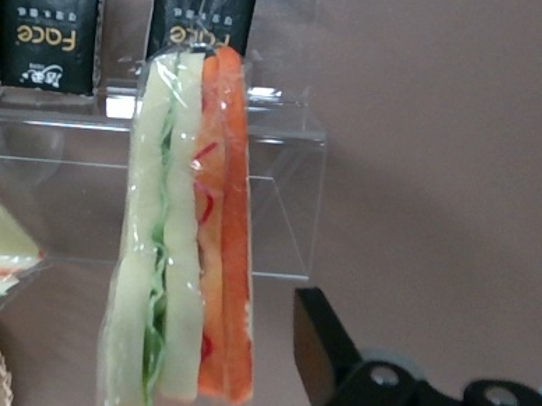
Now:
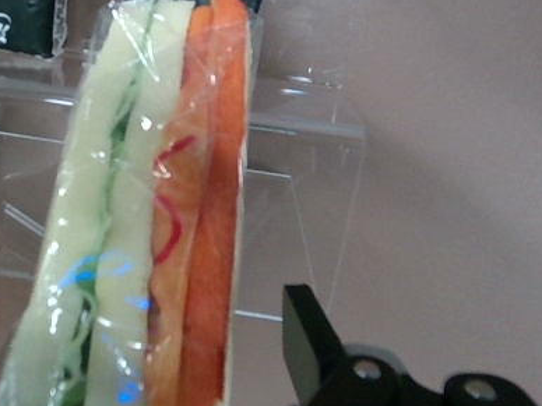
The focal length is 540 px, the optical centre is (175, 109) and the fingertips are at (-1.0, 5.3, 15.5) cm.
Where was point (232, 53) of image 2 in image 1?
[234, 88]
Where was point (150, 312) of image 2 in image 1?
[200, 253]
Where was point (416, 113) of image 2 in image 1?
[367, 119]
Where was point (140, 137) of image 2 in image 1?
[181, 146]
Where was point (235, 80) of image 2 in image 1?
[238, 105]
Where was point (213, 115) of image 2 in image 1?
[226, 128]
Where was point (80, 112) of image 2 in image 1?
[137, 133]
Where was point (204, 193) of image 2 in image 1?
[226, 179]
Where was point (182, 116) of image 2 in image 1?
[206, 130]
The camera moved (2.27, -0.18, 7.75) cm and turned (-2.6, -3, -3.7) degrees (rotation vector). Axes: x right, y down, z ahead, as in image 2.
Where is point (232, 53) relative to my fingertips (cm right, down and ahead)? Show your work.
In image 1: (234, 88)
Lens distortion: small
Corrected for the turn = (234, 88) rotated by (2.6, 3, 3.7) degrees = (265, 68)
Disparity in x = 265 - 232 = 33 px
Pixels from centre = 265 - 175 = 90 px
Depth = (focal length · move right - pixels from centre · move ahead) / disparity = (540 · 2.27 - 90 · 7.75) / 33 = (1225.8 - 697.5) / 33 = 528.3 / 33 = 16.0 cm
Right of the camera = (x - centre x) · depth / focal length = (232 - 175) · 16.0 / 540 = 1.7 cm
Down from the camera = (y - centre y) · depth / focal length = (53 - 109) · 16.0 / 540 = -1.7 cm
Offset = (right, down, depth) - fingertips = (1.7, -1.7, 16.0) - (-1.0, 5.3, 15.5) = (2.7, -7.0, 0.5) cm
Between the fingers? no
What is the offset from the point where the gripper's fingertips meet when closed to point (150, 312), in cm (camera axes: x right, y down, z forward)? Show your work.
In image 1: (200, 253)
Lens distortion: small
Corrected for the turn = (200, 253) rotated by (2.6, 3, 3.7) degrees = (219, 230)
Disparity in y = 230 - 312 = -82 px
Pixels from centre = 230 - 109 = 121 px
Depth = (focal length · move down - pixels from centre · move ahead) / disparity = (540 · (-0.18) - 121 · 7.75) / (-82) = (-97.2 - 937.75) / (-82) = -1034.95 / (-82) = 12.6 cm
Right of the camera = (x - centre x) · depth / focal length = (150 - 175) · 12.6 / 540 = -0.6 cm
Down from the camera = (y - centre y) · depth / focal length = (312 - 109) · 12.6 / 540 = 4.7 cm
Offset = (right, down, depth) - fingertips = (-0.6, 4.7, 12.6) - (-1.0, 5.3, 15.5) = (0.4, -0.6, -2.9) cm
Between the fingers? maybe
